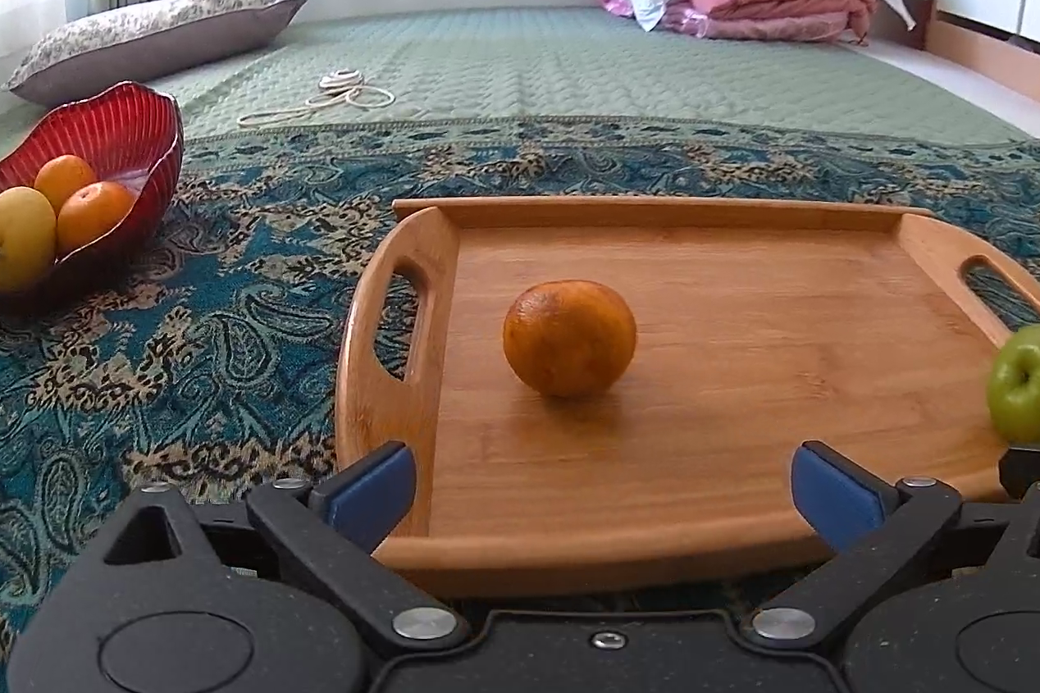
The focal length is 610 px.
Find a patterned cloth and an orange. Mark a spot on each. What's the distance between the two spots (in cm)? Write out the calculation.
Patterned cloth: at (193, 375), depth ≈ 24.2 cm
Orange: at (567, 334), depth ≈ 21.9 cm
Gap in the image plane ≈ 18.4 cm
Depth gap = 24.2 − 21.9 = 2.3 cm
Total distance = √(gap in the image plane² + depth gap²) = √(18.4² + 2.3²) = 18.5 cm
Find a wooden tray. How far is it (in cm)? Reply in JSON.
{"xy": [786, 323], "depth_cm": 30.6}
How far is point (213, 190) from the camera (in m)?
0.412
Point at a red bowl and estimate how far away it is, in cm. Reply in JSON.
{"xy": [125, 130], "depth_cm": 37.9}
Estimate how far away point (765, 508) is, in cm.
20.8
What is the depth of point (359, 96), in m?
0.689
